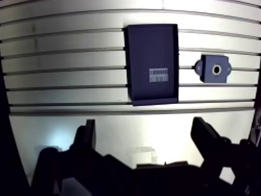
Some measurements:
What would you say the width of the flat dark rectangular tray at <152, 63> is?
I'd estimate 13.7 centimeters.
Tell me the distance from the viewpoint to the slotted table at <67, 57>.
Depth: 51.7 centimeters.
How long is the flat dark rectangular tray at <152, 63>, as best you can tell?
It comes to about 20.9 centimeters.
In the actual world, the slotted table at <67, 57> is how far from the housing at <214, 69>?
Roughly 40.3 centimeters in a straight line.
